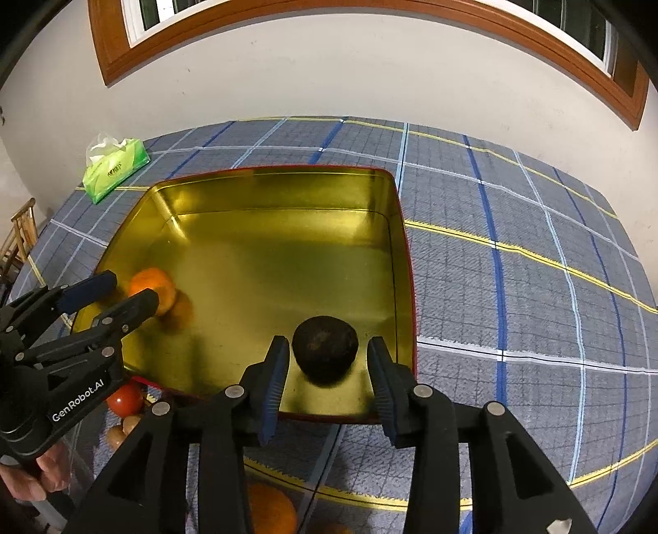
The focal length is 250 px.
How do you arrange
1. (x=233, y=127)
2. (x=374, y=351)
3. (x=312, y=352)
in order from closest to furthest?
1. (x=374, y=351)
2. (x=312, y=352)
3. (x=233, y=127)

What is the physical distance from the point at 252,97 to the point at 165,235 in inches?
17.56

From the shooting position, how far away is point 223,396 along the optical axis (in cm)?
7.3

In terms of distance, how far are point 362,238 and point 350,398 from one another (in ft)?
0.42

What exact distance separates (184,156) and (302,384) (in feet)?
1.30

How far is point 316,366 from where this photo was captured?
0.13m

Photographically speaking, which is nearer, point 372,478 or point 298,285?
point 372,478

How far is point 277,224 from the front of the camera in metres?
0.22

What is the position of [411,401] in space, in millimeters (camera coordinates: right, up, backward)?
(27, -40, -73)

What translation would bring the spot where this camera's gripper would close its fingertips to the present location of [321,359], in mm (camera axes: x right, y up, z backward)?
(-4, -5, 2)

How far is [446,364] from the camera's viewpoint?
0.15m

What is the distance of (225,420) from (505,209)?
0.32 meters

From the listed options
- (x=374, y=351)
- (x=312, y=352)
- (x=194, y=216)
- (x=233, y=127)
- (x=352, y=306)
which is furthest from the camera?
(x=233, y=127)

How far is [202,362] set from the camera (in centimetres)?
15.4

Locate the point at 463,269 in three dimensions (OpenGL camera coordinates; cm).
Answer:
(11.3, 0.8, -19.0)

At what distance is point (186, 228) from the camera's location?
229mm

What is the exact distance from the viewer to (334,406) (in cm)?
13.8

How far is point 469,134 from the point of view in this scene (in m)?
0.43

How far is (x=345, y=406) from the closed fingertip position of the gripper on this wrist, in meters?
0.04

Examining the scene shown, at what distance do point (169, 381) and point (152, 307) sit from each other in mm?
55

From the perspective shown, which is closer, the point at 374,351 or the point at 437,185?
the point at 374,351

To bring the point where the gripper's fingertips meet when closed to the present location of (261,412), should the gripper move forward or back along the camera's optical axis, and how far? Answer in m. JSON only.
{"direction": "back", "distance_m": 0.059}

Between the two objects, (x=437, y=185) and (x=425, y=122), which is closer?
(x=437, y=185)

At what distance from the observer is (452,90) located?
1.183ft

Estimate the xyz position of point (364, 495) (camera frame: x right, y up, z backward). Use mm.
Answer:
(21, -125, -105)

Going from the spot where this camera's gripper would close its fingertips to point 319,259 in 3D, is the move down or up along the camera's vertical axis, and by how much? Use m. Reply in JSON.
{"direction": "up", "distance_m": 0.051}

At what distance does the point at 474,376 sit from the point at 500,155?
36.8 centimetres
